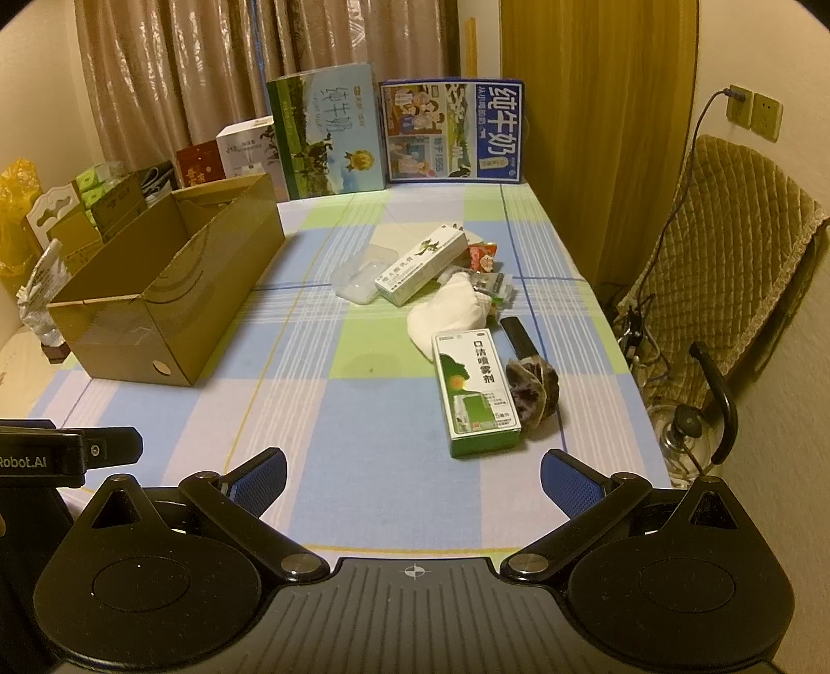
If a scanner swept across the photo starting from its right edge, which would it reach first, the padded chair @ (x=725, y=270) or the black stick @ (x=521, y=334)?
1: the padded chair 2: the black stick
1

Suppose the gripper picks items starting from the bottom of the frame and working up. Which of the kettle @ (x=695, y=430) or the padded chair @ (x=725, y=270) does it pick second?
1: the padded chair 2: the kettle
1

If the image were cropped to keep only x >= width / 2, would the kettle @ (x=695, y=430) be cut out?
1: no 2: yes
1

